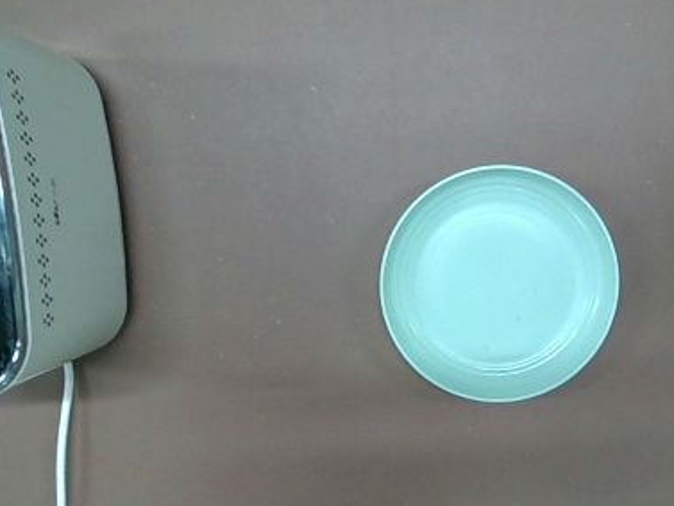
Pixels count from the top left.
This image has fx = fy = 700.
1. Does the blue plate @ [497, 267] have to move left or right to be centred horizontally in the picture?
Left
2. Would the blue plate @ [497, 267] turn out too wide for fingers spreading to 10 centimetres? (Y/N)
Y
